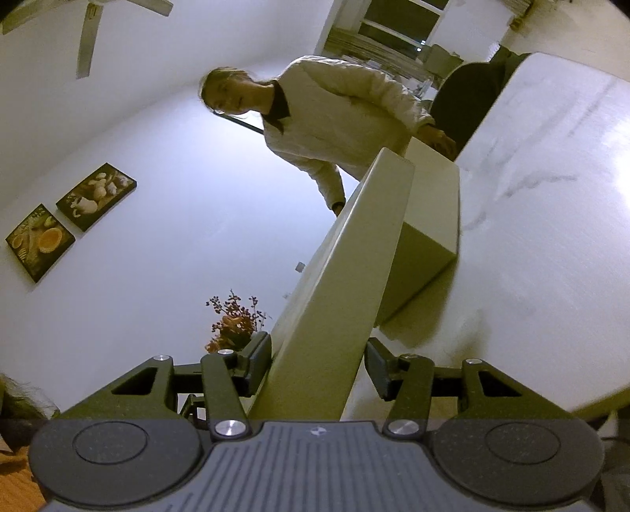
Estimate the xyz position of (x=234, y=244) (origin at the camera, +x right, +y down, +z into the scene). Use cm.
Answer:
(-38.7, -12.2, 137.5)

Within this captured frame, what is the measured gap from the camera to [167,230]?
4.128ft

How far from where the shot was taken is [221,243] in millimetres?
1347

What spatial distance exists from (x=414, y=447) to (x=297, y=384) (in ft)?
0.24

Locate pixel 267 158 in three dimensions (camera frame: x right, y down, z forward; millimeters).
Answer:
(-318, -744, 1866)

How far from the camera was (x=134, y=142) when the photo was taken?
4.892 ft

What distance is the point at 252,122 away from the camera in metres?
2.05

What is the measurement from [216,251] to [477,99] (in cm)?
122.0

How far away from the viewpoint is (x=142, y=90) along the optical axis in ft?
5.33

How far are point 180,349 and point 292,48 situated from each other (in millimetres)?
3848

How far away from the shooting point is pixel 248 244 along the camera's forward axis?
141.3cm

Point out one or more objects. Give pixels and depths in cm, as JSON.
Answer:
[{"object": "desk", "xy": [551, 236], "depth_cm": 18.5}]

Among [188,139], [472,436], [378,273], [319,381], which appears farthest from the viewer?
[188,139]

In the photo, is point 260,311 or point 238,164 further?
point 238,164

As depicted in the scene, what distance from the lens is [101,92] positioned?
1.29m

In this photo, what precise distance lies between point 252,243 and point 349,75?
898 mm

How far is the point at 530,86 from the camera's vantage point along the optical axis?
0.31m

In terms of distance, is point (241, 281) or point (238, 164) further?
point (238, 164)
